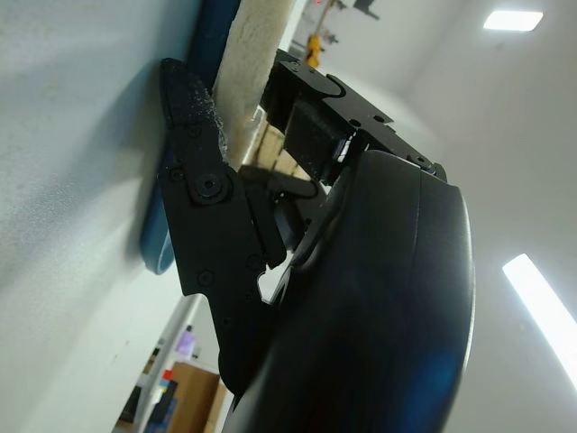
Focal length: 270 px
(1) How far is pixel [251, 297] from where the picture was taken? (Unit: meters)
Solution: 0.075 meters.
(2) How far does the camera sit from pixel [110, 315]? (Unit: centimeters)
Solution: 17.6 centimeters.
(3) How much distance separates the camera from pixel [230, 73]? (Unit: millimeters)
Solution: 100 millimeters.
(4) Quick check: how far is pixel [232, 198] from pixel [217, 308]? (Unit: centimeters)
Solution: 3.1 centimeters.
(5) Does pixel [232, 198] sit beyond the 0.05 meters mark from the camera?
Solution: Yes.
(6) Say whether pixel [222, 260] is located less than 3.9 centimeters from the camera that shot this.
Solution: No.
